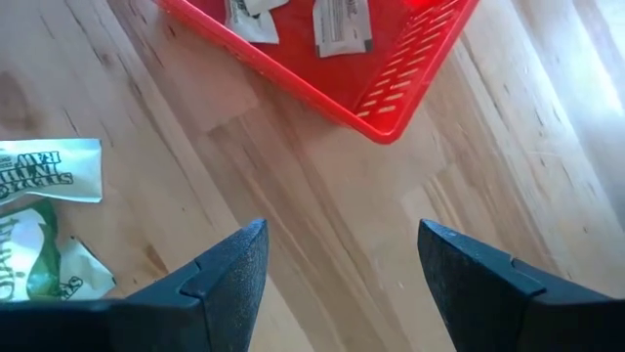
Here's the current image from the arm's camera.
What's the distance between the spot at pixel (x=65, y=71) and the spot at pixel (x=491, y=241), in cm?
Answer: 26.3 centimeters
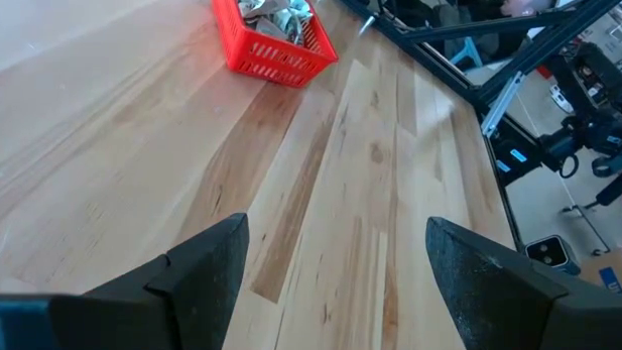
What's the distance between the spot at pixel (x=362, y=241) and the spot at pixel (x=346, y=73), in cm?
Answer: 27.8 centimeters
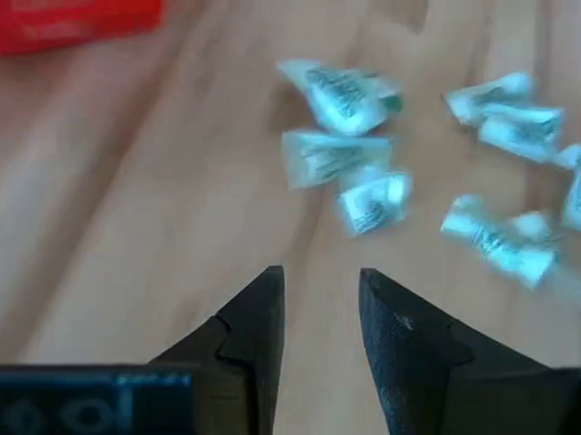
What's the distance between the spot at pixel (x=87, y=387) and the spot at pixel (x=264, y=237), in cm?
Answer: 15.8 centimeters
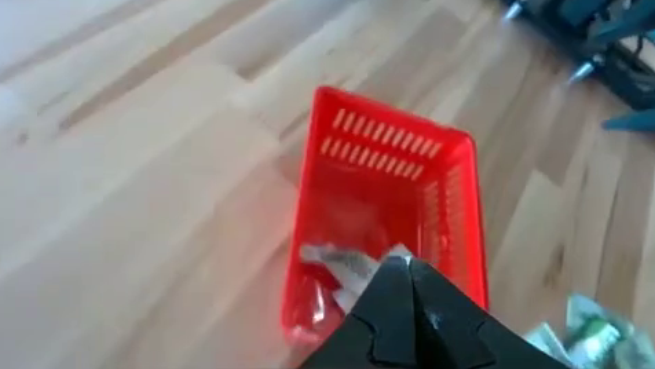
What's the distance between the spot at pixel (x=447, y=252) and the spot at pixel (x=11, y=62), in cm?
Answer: 28.3 centimeters
